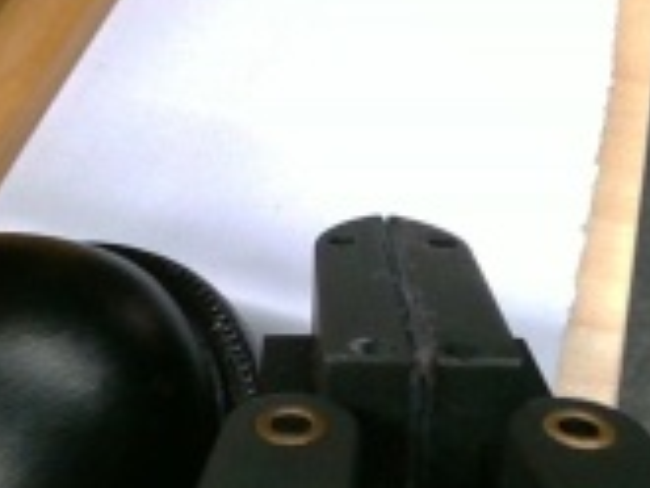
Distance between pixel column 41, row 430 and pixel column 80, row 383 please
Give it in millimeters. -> 6 mm
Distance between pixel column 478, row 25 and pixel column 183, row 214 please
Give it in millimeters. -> 85 mm
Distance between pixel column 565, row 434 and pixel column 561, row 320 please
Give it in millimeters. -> 94 mm
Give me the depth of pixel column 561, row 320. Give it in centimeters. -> 16.3 cm
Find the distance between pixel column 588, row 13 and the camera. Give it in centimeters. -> 20.6 cm
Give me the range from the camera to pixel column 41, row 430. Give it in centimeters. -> 8.0 cm
